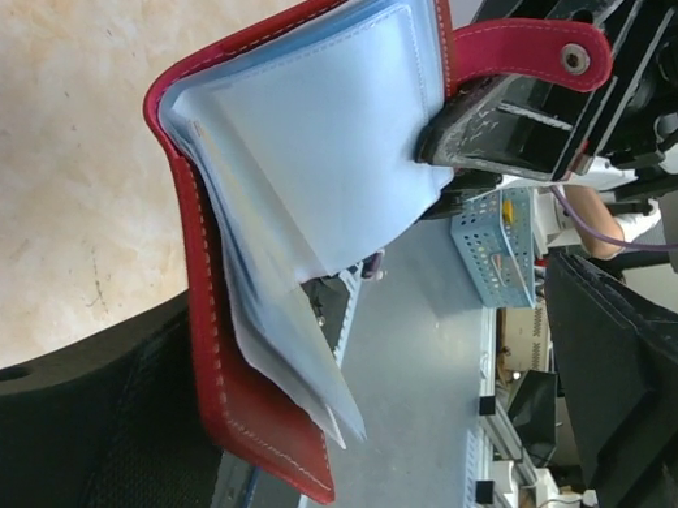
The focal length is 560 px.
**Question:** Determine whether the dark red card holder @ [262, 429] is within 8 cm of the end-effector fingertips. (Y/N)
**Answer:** Y

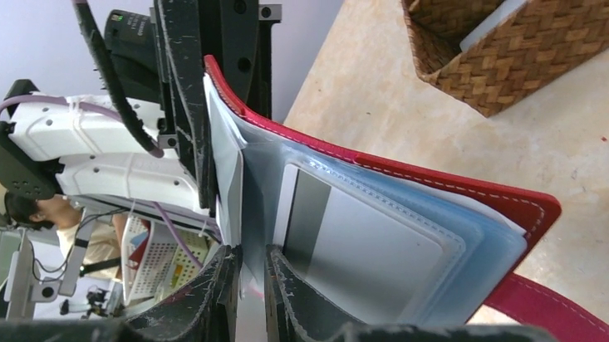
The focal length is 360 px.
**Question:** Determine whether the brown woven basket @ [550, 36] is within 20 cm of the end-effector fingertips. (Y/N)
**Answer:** N

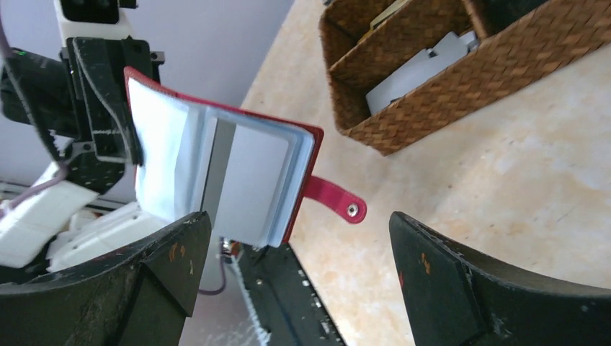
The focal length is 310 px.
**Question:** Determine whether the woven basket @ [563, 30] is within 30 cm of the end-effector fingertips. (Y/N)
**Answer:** Y

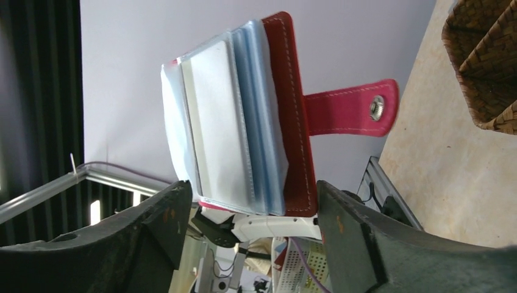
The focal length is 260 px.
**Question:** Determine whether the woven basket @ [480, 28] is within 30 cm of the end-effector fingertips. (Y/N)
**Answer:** N

